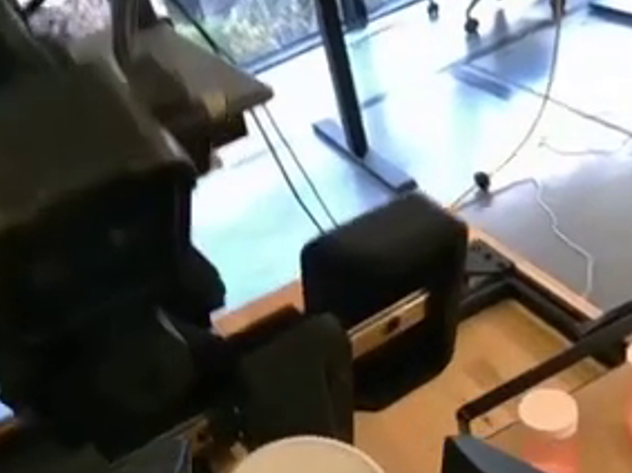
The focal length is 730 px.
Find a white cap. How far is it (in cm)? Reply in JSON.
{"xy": [546, 407], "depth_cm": 34.2}
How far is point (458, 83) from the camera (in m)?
2.921
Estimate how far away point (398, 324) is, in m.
0.193
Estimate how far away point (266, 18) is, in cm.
348.6
